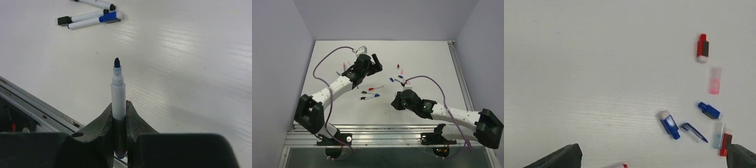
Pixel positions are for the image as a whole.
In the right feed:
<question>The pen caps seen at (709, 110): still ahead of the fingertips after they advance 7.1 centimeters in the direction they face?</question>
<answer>Yep</answer>
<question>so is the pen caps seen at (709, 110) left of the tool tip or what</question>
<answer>Nope</answer>
